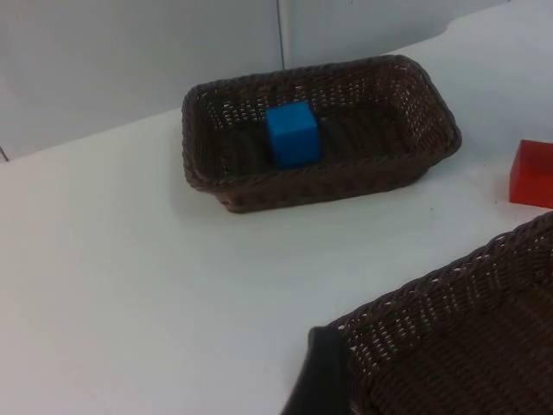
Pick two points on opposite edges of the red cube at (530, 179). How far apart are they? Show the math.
True size ≈ 6.9 cm
Opposite edges: (530, 140), (530, 205)
Size in pixels = 205 - 140 = 65 px
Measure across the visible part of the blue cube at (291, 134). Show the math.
True size ≈ 5.5 cm
Opposite edges: (269, 139), (318, 130)
Size in pixels = √((318 - 269)² + (139 - 130)²) = 50 px
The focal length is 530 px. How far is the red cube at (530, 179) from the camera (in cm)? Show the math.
Distance from the camera = focal length × true size / size in pixels = 530 × 6.9 / 65 = 56.3 cm
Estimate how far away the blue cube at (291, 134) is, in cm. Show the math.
Distance from the camera = focal length × true size / size in pixels = 530 × 5.5 / 50 = 58.3 cm
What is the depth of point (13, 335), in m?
0.52
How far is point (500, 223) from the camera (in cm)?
55.9
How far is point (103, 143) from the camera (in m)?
0.71
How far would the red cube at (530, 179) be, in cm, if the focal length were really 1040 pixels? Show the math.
Distance from the camera = focal length × true size / size in pixels = 1040 × 6.9 / 65 = 110.4 cm
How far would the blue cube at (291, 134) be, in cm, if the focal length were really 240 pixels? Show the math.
Distance from the camera = focal length × true size / size in pixels = 240 × 5.5 / 50 = 26.4 cm
